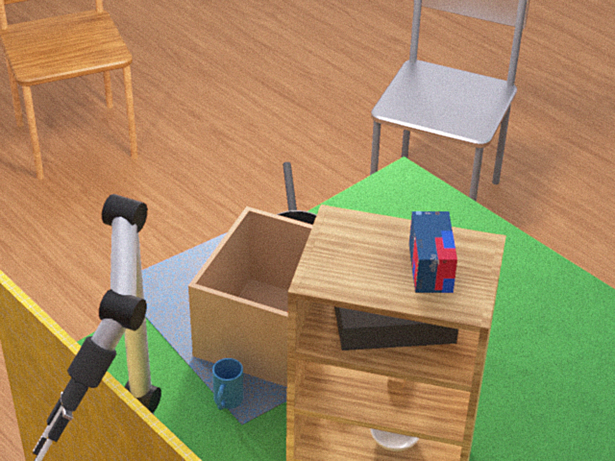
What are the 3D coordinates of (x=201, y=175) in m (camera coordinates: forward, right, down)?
(4.725, -0.418, -0.217)

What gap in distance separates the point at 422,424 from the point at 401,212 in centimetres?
103.7

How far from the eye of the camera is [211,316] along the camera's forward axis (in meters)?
2.64

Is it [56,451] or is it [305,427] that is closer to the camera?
[305,427]

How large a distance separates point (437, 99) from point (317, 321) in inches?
89.48

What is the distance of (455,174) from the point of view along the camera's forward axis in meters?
4.76

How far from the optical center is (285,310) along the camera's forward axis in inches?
113.03

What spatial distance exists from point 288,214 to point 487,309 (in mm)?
1066

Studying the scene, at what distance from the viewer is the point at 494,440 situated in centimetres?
258.5

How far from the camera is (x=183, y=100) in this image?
5121 millimetres

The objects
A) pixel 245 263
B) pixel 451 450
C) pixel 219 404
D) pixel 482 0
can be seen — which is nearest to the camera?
pixel 451 450

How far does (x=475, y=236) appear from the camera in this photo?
2.17 metres

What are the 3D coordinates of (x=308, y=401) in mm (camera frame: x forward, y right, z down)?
(2251, 3, 322)

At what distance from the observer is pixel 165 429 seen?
7.115ft

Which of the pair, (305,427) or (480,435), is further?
(480,435)

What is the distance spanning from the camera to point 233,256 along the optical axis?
2.80 metres

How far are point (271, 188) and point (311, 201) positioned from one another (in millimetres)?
173
